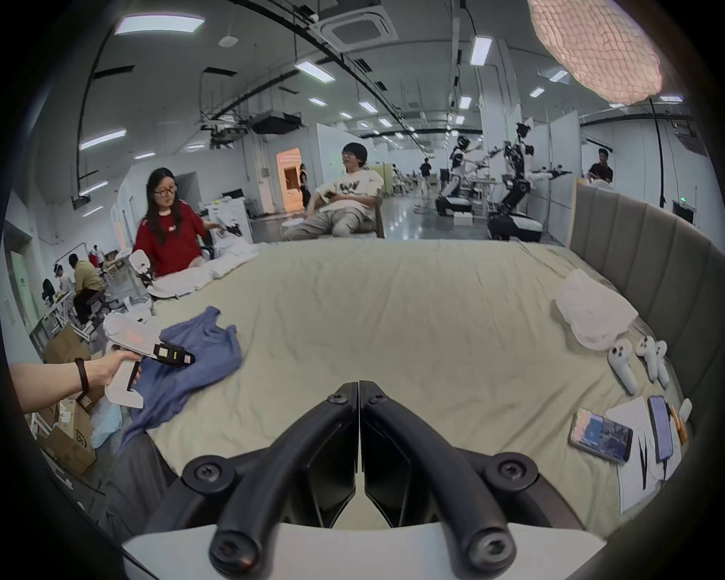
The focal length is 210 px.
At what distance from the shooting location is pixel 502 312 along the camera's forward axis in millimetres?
457

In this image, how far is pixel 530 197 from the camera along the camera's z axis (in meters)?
2.915

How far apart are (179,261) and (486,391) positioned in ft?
5.320

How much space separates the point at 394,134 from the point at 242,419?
8125mm

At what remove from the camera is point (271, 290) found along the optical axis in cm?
69.5

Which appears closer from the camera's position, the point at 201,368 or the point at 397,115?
the point at 201,368

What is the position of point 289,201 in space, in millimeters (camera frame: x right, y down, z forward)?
(-2605, -3171, 6912)

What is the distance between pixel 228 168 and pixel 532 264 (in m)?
8.482

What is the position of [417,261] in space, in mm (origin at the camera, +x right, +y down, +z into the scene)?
(200, -108, 773)

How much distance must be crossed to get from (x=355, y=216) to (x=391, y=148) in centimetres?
669.4

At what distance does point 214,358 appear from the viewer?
41.3 cm

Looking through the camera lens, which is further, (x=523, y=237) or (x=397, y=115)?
(x=397, y=115)

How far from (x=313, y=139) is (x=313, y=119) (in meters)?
1.076

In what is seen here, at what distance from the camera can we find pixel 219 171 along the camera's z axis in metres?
5.516

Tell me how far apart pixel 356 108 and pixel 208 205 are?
21.440 feet

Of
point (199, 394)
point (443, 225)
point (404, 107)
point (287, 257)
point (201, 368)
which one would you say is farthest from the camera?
point (404, 107)

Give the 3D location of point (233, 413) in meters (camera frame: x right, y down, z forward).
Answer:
(-0.228, 0.216, 0.292)

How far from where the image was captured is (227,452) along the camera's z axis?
226 mm

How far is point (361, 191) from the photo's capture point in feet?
5.348

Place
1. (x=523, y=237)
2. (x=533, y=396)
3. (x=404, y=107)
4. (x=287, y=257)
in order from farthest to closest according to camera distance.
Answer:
(x=404, y=107) → (x=523, y=237) → (x=287, y=257) → (x=533, y=396)

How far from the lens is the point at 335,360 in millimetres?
398

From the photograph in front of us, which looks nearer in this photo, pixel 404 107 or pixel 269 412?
pixel 269 412

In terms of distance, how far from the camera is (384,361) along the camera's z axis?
0.385 m
